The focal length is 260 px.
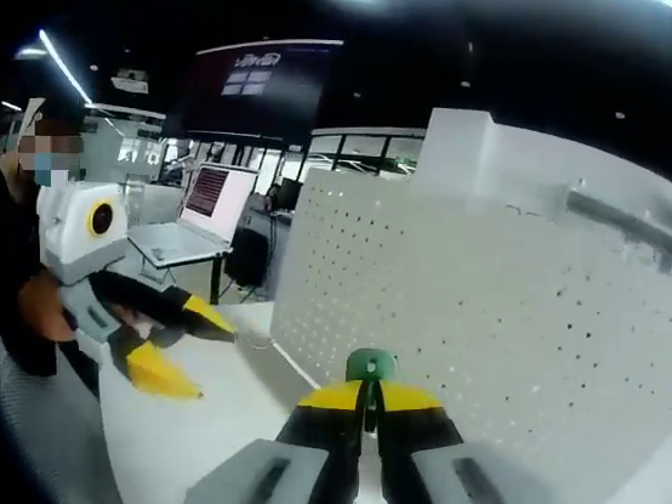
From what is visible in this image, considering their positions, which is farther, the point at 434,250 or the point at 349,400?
the point at 434,250

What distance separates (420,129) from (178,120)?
3461 mm

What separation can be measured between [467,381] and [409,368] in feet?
0.261

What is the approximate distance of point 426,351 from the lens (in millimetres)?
282

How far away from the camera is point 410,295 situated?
0.999 feet

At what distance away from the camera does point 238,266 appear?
265.9cm

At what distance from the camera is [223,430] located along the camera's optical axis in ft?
0.879

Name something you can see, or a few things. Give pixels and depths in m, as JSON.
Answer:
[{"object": "green hook assembly", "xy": [372, 364], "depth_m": 0.122}, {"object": "laptop", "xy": [199, 216], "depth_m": 0.781}, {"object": "mounting plate", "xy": [497, 327], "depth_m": 0.225}]

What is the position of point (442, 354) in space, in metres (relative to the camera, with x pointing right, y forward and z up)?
(0.123, 0.267, -0.121)

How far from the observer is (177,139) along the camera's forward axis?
68.4 centimetres

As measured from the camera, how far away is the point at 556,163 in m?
1.764

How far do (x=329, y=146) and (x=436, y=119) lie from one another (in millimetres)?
2748

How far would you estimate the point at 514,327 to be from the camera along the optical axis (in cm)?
21.1

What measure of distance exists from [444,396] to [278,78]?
0.788 meters

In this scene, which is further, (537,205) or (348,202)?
(537,205)

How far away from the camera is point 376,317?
13.34 inches

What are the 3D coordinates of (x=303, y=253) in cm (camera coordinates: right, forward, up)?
(-5.8, 46.1, -0.2)

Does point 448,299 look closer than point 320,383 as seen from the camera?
Yes
